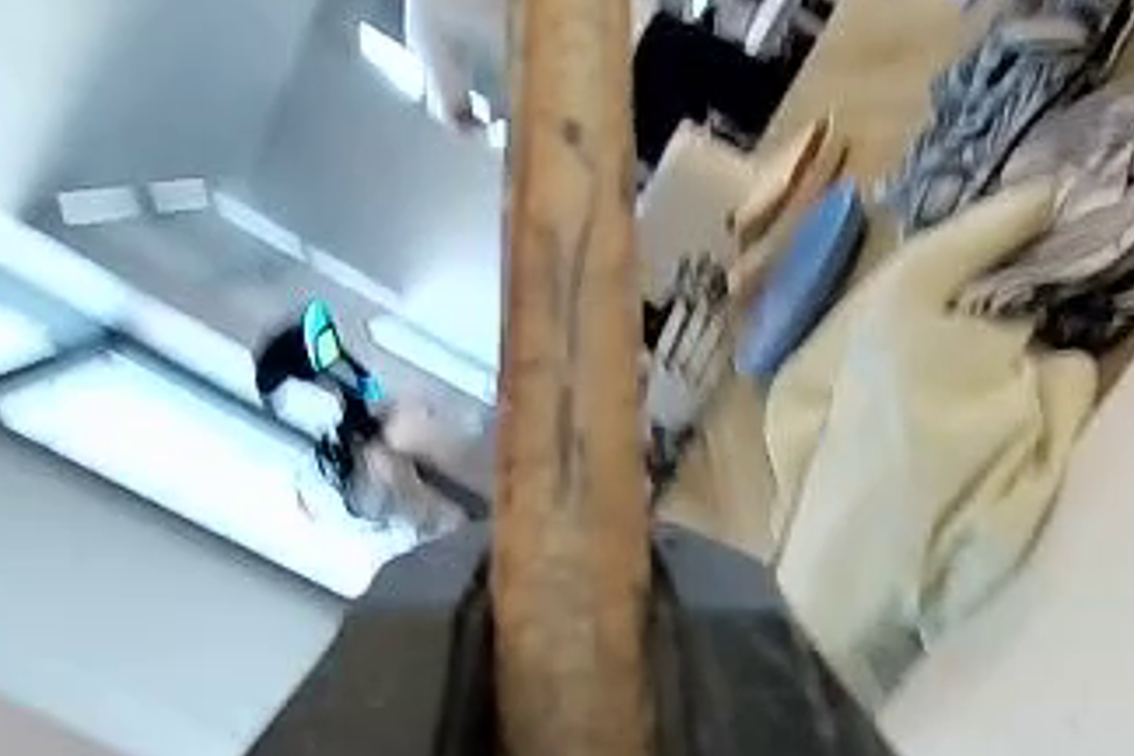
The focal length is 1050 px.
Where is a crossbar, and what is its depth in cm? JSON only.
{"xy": [561, 54], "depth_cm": 9.7}
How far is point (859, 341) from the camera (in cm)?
44.1
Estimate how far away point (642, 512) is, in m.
0.084
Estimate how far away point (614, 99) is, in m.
0.097
